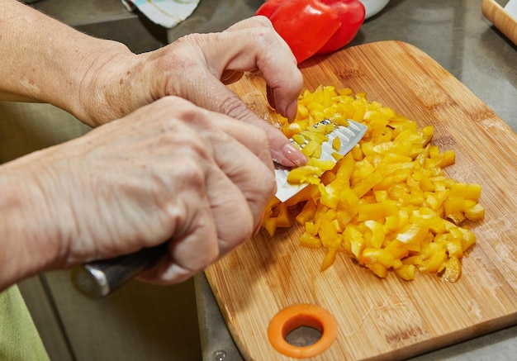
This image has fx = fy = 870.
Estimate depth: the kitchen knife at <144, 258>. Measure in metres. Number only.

0.577

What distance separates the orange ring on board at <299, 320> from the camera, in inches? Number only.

28.8

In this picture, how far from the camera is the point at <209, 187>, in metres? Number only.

0.585

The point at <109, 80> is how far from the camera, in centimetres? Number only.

79.4

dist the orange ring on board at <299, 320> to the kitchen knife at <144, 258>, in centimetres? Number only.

20.0

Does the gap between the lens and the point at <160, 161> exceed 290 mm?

Yes.

